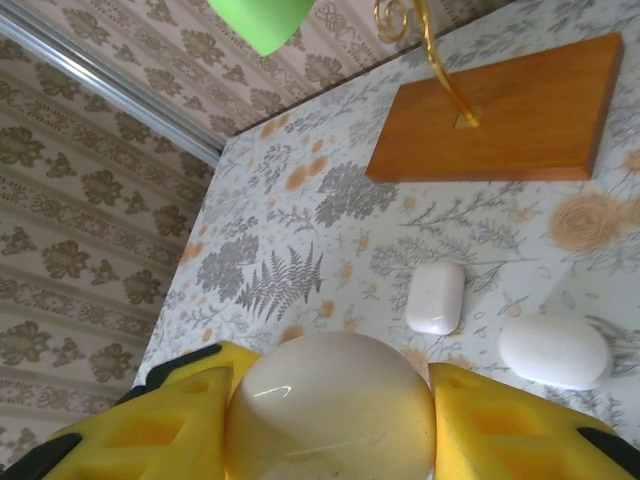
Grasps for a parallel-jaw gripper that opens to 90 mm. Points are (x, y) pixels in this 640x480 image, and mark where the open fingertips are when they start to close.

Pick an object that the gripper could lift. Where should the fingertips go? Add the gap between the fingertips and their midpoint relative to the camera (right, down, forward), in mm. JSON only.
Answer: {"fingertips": [[404, 299], [479, 303]], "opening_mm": 67, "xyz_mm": [94, 50, 316]}

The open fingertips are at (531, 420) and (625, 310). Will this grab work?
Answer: Yes

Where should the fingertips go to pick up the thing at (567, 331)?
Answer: [[549, 405], [564, 307]]

